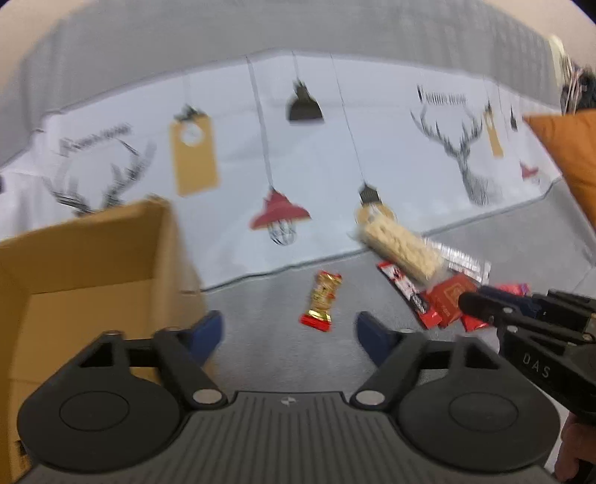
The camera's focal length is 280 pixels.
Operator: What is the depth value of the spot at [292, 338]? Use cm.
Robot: 28.0
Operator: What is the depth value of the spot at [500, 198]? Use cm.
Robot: 43.1
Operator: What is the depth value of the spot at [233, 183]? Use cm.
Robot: 35.6
